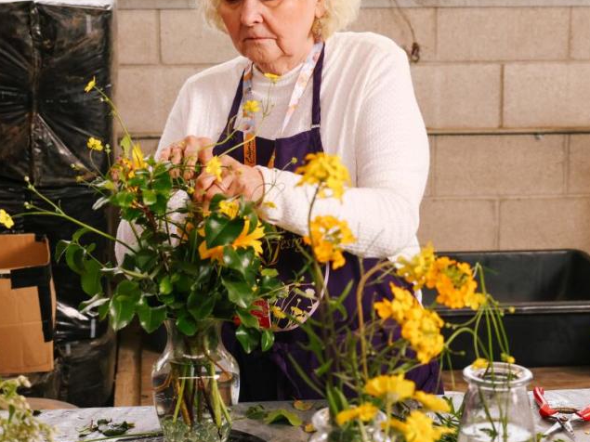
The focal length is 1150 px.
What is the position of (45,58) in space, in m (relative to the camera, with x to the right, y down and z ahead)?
(-0.70, -0.45, 3.18)

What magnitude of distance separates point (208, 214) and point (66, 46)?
1974mm

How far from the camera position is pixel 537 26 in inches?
156

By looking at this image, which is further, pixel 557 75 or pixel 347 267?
pixel 557 75

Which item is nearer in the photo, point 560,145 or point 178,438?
point 178,438

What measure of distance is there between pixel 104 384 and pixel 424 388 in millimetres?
1522

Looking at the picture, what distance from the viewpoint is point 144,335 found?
3.95m

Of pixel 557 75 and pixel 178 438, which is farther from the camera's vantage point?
pixel 557 75

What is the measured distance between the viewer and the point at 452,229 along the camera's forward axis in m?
4.10

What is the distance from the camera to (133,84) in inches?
153

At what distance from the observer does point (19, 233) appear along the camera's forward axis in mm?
3151

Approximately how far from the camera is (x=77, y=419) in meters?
1.67

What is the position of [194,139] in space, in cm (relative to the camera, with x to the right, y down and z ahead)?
(-15, -12, 172)

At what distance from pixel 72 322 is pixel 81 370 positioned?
0.14 meters

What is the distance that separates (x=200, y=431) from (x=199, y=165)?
35 centimetres

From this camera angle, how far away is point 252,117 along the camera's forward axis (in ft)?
7.41

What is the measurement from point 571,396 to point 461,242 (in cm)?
236

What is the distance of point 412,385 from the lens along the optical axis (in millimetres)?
972

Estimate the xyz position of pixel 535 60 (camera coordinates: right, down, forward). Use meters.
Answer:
(0.84, -0.56, 3.98)

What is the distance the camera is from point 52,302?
259 centimetres

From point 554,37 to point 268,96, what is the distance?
2.02m

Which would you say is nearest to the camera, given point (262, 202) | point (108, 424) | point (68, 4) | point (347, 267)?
point (262, 202)

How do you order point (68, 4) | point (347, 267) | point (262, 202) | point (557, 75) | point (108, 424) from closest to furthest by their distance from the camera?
point (262, 202) → point (108, 424) → point (347, 267) → point (68, 4) → point (557, 75)
